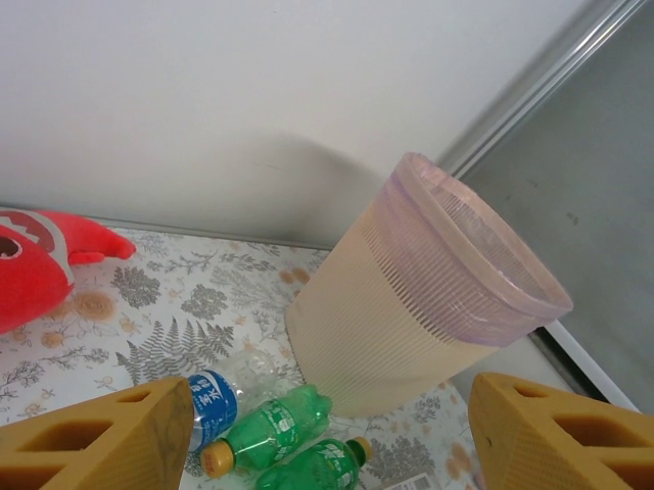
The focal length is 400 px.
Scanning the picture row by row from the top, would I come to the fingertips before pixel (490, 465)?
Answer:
yes
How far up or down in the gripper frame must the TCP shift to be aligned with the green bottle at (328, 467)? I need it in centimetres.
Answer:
30.9 cm down
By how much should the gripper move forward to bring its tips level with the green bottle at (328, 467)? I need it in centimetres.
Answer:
20.3 cm
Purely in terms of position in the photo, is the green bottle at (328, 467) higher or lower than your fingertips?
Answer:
lower
